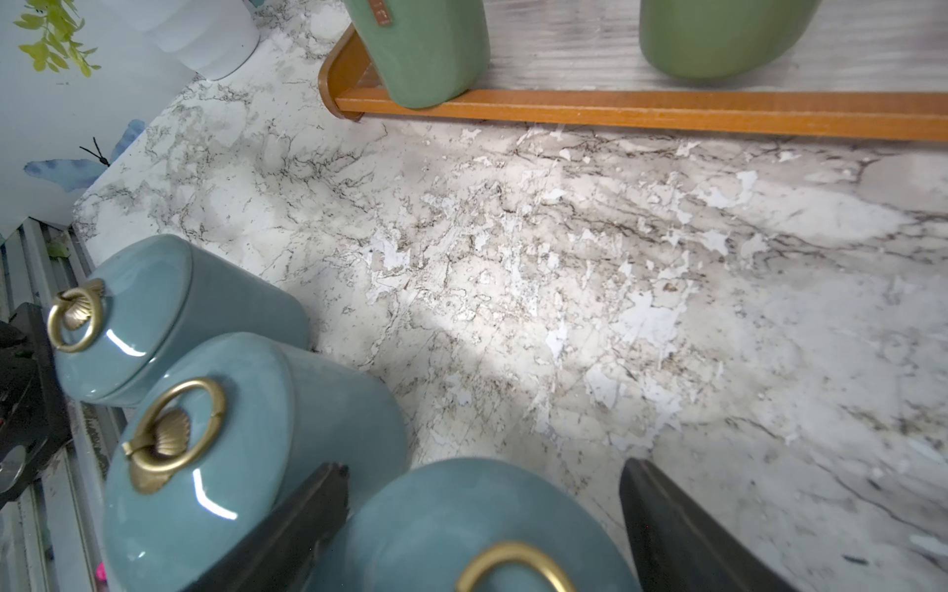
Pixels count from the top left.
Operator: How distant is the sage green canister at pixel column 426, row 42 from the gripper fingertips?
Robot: roughly 8 inches
